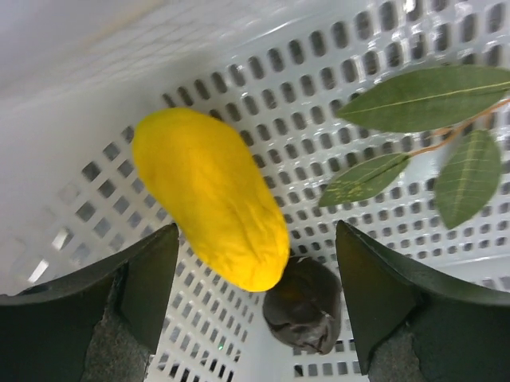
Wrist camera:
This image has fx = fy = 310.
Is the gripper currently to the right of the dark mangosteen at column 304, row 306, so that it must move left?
no

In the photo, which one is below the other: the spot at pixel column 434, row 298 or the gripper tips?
the spot at pixel column 434, row 298

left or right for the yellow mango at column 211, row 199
left

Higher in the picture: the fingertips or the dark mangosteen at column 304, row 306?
the fingertips

